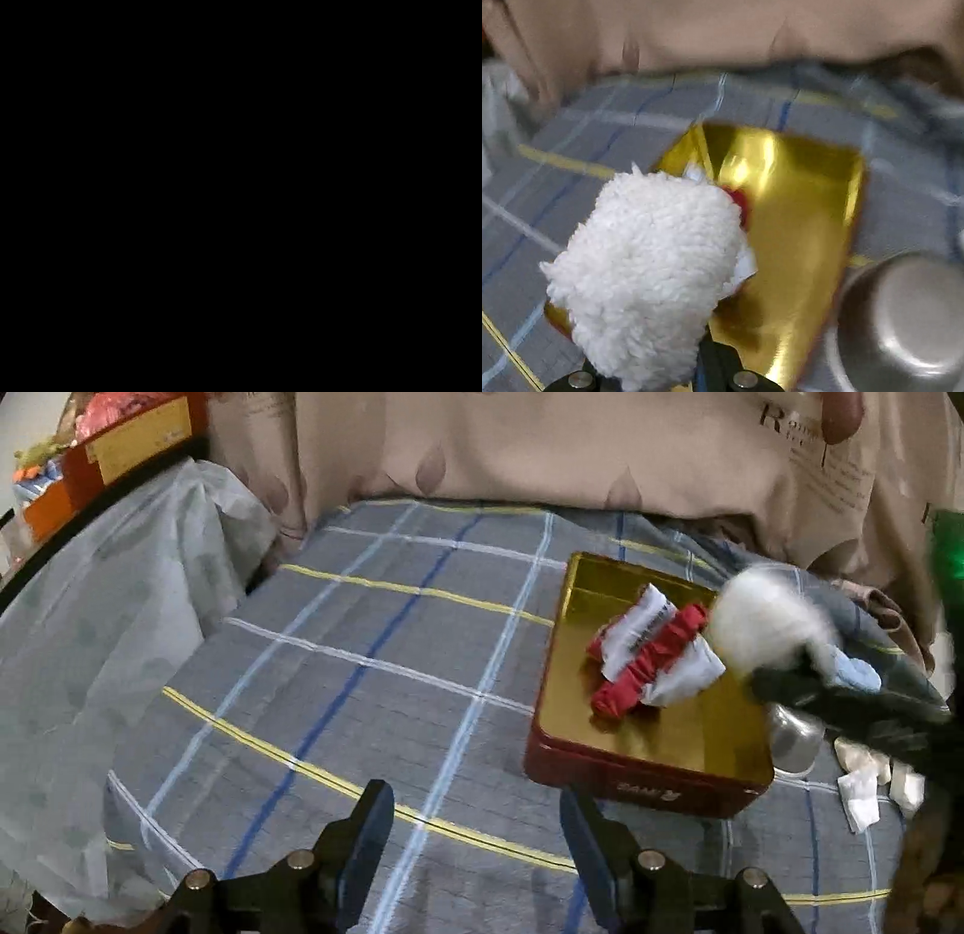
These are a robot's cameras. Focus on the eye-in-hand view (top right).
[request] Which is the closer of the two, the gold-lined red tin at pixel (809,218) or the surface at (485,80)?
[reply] The gold-lined red tin at pixel (809,218), it seems.
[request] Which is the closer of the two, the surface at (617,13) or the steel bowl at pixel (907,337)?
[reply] The steel bowl at pixel (907,337), it seems.
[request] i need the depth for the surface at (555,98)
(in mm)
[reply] Estimated at 589 mm.
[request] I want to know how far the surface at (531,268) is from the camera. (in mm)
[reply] Roughly 278 mm.
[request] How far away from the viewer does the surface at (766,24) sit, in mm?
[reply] It's 362 mm away.
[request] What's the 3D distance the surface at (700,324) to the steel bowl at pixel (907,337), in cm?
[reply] Estimated: 13.8 cm.
